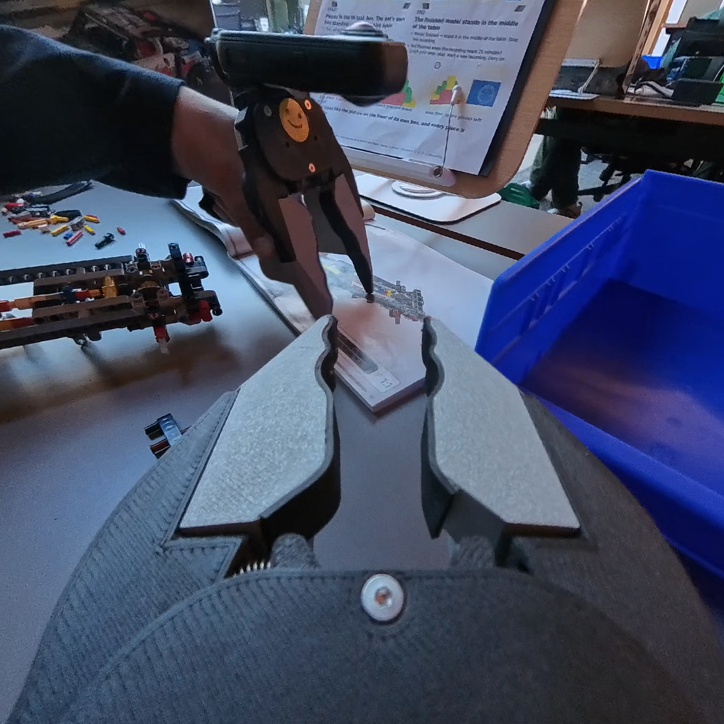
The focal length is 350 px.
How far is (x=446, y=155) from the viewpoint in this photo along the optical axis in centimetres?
38.7

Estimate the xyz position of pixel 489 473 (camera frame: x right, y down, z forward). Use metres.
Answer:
(0.026, 0.023, 0.072)

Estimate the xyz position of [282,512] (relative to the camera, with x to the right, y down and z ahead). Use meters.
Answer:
(-0.014, 0.027, 0.067)

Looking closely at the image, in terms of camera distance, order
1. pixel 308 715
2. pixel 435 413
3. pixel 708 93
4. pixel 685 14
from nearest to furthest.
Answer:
pixel 308 715, pixel 435 413, pixel 708 93, pixel 685 14

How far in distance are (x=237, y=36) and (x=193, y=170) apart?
97 millimetres

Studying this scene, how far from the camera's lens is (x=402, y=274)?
35.8cm

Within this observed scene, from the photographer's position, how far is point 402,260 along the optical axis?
1.244 ft

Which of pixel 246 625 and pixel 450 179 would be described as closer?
pixel 246 625

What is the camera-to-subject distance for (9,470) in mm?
210

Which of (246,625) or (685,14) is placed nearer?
(246,625)

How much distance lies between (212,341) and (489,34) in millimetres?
416

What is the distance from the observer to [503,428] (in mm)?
82

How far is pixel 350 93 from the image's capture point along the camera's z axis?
0.19 m

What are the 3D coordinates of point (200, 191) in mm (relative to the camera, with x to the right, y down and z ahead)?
(-238, -255, 535)

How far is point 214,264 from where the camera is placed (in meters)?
0.38

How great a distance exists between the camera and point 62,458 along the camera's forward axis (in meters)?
0.21

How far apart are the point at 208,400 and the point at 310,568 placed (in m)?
0.21

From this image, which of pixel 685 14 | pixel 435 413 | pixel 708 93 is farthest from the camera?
pixel 685 14

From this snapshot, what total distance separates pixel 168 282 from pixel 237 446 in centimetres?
26.3

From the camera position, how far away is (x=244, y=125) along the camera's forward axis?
0.22 meters

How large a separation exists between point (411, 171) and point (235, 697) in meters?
0.45

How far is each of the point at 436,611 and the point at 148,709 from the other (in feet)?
0.12

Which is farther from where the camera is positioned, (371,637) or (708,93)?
(708,93)
